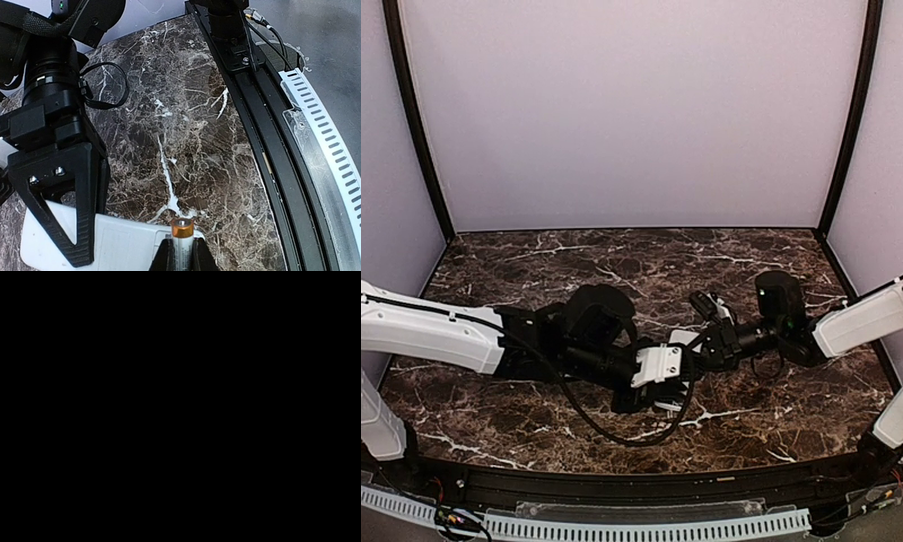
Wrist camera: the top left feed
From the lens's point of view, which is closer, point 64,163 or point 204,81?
point 64,163

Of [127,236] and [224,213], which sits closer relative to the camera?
[127,236]

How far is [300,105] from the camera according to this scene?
0.268m

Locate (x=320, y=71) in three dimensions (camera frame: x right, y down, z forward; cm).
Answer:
(23.0, -10.3, 28.6)

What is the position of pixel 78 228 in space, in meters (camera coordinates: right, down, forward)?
(-0.064, 0.058, 0.114)

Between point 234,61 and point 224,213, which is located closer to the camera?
point 224,213

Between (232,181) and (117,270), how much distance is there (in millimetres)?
171

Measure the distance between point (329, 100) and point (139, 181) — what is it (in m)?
0.297

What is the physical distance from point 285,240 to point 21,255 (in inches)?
9.84

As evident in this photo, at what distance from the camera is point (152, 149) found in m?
0.297

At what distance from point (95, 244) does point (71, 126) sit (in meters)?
0.076

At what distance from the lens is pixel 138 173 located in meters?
0.284

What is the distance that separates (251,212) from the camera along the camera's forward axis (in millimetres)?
224

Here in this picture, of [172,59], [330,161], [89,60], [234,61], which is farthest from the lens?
[89,60]

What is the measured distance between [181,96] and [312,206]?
0.244 metres

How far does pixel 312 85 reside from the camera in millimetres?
278

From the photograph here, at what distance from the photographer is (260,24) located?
1.200 feet

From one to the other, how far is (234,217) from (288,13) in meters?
0.430

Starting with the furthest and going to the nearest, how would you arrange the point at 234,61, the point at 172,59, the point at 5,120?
the point at 172,59 > the point at 234,61 > the point at 5,120

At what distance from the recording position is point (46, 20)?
0.127 metres

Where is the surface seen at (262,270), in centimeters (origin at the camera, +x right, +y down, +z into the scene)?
(8.9, 14.7, 18.8)

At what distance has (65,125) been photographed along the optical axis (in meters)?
0.114

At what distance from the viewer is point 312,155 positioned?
0.232 metres
